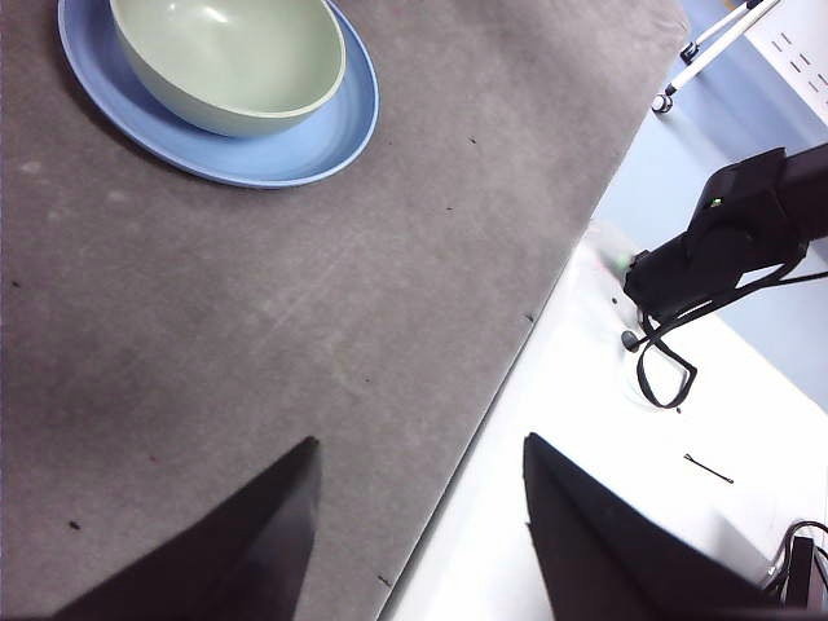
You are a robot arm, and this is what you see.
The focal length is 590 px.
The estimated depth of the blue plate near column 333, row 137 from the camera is 42 cm.
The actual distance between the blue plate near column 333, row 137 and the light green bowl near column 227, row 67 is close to 8 cm.
